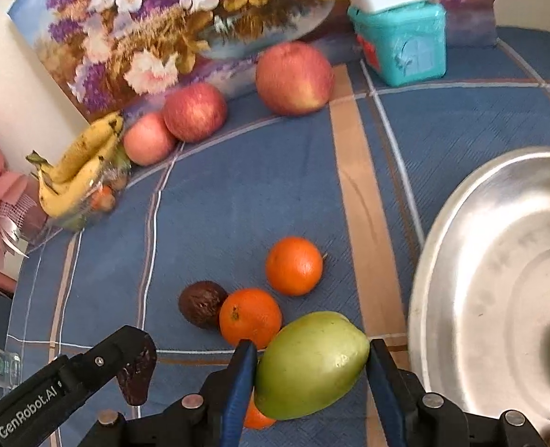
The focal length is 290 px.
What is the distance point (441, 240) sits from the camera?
0.420 feet

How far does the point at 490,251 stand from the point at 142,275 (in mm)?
287

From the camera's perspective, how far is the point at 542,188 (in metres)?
0.128

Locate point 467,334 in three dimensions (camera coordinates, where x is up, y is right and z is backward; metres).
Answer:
(-0.057, 0.104, -0.122)

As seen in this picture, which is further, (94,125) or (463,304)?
(94,125)

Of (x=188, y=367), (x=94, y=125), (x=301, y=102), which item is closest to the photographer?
(x=188, y=367)

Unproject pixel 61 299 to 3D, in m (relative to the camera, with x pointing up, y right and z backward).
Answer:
(-0.093, -0.321, -0.330)

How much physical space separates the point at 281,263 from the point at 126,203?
26.8cm

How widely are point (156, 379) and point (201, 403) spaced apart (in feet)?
0.564

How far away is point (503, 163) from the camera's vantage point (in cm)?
13.0

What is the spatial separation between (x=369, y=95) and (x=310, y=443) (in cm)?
28.4

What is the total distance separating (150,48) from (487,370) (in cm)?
45.0

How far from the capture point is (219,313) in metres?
0.177

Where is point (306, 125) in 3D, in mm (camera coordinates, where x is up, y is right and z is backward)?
(91, 27, -255)

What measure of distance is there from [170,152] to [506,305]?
0.377 meters

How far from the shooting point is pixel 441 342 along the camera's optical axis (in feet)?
0.380

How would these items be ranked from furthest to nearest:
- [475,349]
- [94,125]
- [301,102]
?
1. [94,125]
2. [301,102]
3. [475,349]

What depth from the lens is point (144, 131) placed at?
0.321 m

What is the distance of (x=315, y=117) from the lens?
0.256 m

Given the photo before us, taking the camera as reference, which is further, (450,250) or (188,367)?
(188,367)

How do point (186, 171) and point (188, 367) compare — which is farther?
point (186, 171)

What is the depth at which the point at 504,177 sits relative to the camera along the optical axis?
0.131m

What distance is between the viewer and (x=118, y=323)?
0.801 feet
